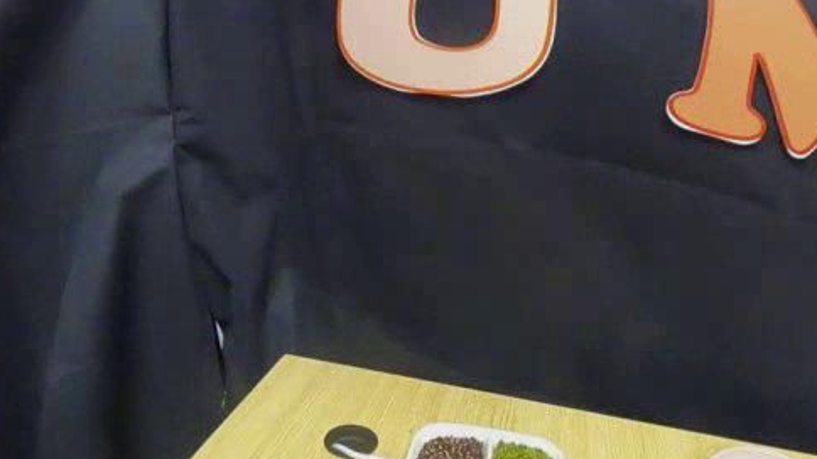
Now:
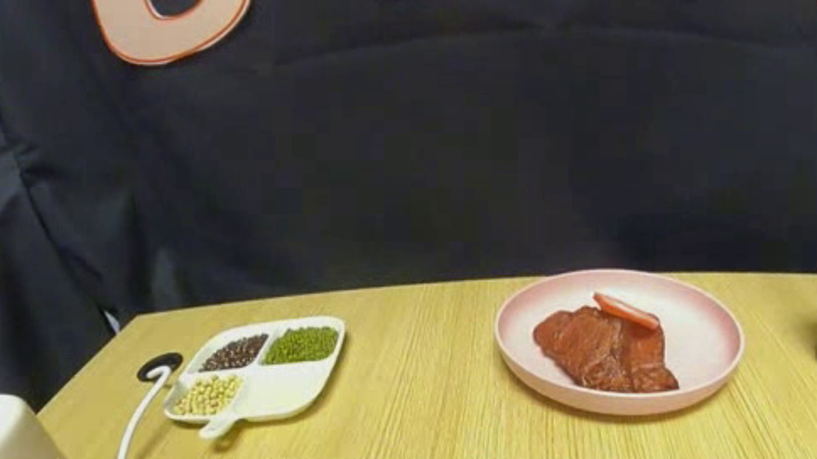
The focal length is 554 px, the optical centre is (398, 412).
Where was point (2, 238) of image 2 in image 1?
[132, 214]
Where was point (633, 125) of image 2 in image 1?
[808, 316]
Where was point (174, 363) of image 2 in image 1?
[363, 441]
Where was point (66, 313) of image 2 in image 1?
[176, 313]
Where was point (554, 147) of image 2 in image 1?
[742, 316]
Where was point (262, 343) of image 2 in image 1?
[480, 452]
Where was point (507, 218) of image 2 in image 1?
[675, 361]
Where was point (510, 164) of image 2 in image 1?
[700, 318]
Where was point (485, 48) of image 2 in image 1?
[730, 212]
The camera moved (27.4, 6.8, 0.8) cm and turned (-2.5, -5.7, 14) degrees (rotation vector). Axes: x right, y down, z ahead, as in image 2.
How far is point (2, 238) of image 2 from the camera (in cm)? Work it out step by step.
In image 1: (132, 214)
Lens distortion: too large to triangulate
Estimated depth ≈ 70.7 cm
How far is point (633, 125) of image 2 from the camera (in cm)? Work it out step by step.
In image 1: (808, 316)
Lens distortion: too large to triangulate
Estimated depth ≈ 49.9 cm
